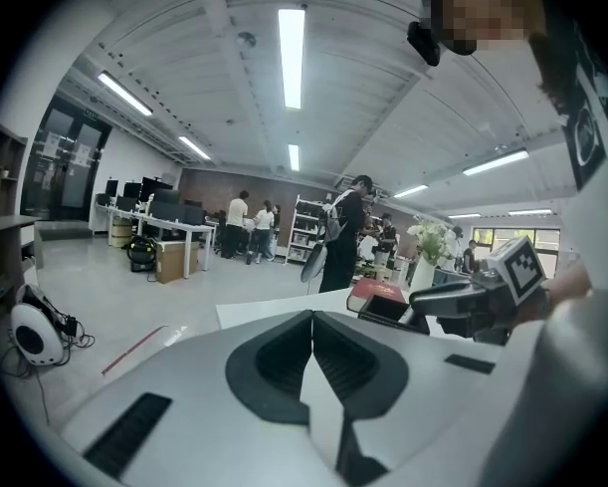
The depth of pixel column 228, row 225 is 3.3 m.
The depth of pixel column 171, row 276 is 1.6 m.
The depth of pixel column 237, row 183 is 4.4 m.
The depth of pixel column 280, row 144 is 3.1 m.
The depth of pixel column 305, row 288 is 2.7 m.
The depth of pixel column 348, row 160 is 3.2 m.
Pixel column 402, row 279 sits 4.6 m from the camera.
